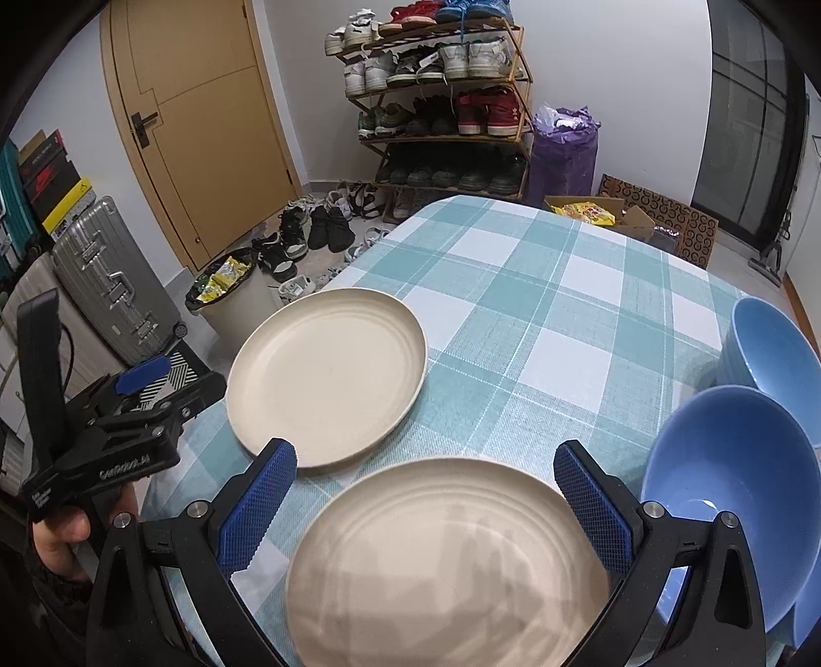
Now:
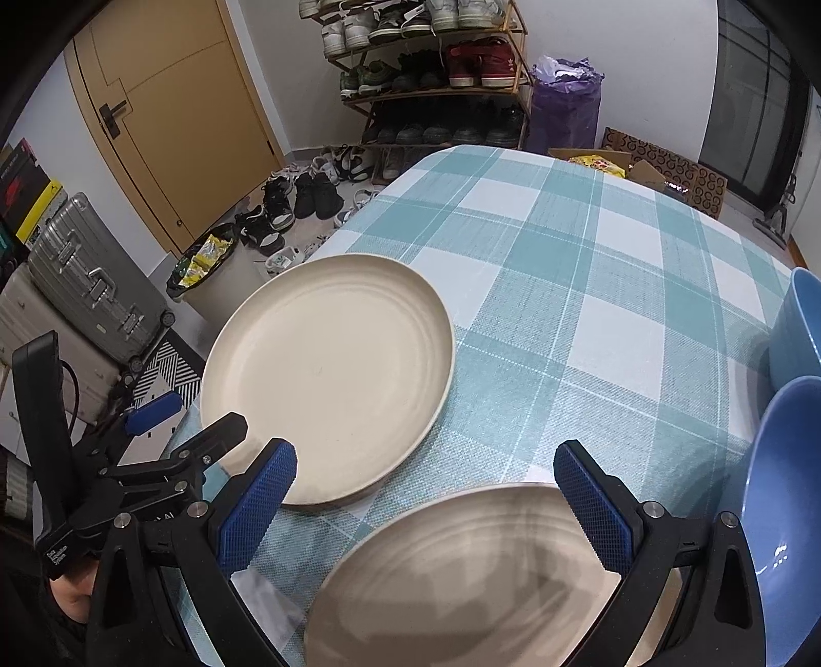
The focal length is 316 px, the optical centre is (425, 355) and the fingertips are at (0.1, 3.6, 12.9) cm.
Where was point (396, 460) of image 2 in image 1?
[373, 440]
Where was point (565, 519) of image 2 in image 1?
[511, 497]
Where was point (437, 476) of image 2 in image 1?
[407, 458]
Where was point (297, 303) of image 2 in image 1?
[308, 325]
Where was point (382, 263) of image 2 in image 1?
[379, 297]
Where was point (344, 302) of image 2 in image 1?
[348, 326]
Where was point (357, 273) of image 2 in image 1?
[359, 303]
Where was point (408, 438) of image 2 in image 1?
[384, 426]
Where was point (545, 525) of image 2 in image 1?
[491, 498]
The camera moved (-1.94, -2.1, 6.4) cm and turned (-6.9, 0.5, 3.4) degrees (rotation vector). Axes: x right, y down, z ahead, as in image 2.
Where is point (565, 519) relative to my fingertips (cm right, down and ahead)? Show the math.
Same point in image 1: (511, 497)
Lens distortion: too large to triangulate
Estimated depth ≈ 13.7 cm
Right of the camera ≈ 7.3 cm
Down from the camera ≈ 8.6 cm
Offset = (right, down, depth) − fingertips = (7.3, 8.6, 13.7) − (0.1, 3.6, 12.9) = (7.2, 5.0, 0.8) cm
Between the fingers? no
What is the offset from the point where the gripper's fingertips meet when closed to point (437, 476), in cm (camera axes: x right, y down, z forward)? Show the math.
Same point in image 1: (407, 458)
Lens distortion: small
With the camera's turn undone = (407, 458) rotated by (6.9, -0.5, -3.4) degrees = (410, 418)
Parallax in y = 418 − 476 = -58 px
Pixels from centre = 418 − 355 = 63 px
Depth = (focal length × move down − pixels from centre × move ahead) ÷ parallax = (316 × (-2.1) − 63 × 6.4) ÷ (-58) = (-663.6 − 403.2) ÷ (-58) = -1066.8 ÷ (-58) = 18.4 cm
Right of the camera ≈ 0.8 cm
Down from the camera ≈ 7.4 cm
Offset = (right, down, depth) − fingertips = (0.8, 7.4, 18.4) − (0.1, 3.6, 12.9) = (0.7, 3.8, 5.5) cm
Between the fingers? no
